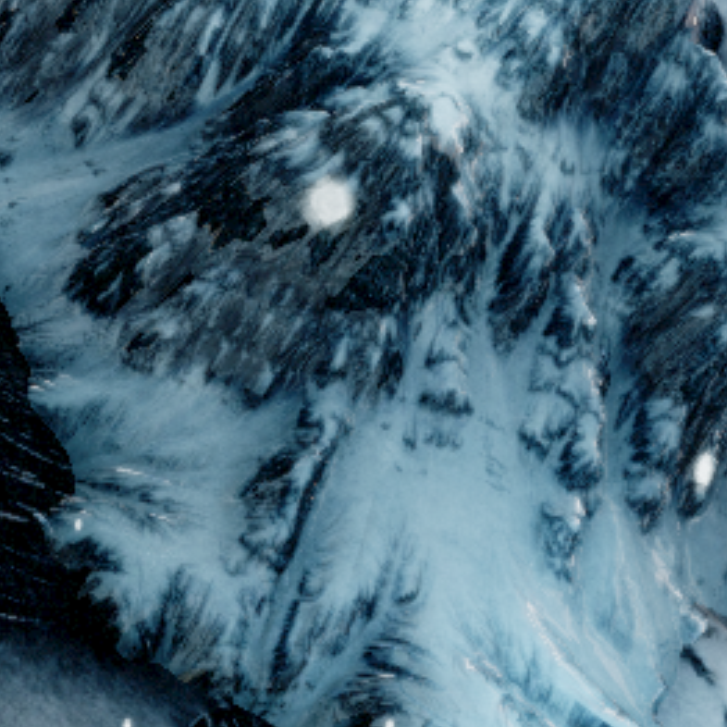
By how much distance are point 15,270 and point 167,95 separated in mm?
2399

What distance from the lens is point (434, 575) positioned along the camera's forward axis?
751 cm

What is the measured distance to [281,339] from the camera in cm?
753

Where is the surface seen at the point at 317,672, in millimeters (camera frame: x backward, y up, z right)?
(-6653, -2366, -376)

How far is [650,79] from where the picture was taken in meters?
10.0

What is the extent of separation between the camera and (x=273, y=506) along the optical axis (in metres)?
6.80

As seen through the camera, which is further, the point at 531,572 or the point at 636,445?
the point at 636,445

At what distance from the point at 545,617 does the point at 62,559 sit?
4.37 metres

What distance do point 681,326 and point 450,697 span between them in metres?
4.93

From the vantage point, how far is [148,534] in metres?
6.39

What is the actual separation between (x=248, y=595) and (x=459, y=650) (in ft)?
5.99

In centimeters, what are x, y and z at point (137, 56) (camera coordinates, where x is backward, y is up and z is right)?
(-886, 306, -231)

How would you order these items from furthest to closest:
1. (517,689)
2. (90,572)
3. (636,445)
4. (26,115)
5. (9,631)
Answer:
(636,445) > (26,115) > (517,689) > (90,572) > (9,631)

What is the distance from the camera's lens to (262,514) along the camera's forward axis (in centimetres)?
678

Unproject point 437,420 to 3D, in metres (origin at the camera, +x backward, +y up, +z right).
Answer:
(-8.32, -0.55, 0.63)

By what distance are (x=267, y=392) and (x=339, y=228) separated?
1.50 m

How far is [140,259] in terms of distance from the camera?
7681 millimetres

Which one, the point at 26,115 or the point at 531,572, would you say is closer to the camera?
the point at 531,572

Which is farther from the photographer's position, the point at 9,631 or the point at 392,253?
the point at 392,253

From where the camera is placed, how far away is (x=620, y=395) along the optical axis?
979 cm

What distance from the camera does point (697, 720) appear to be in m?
8.95

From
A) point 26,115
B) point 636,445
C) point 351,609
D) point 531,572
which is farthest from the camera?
point 636,445

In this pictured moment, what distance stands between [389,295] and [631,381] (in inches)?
134
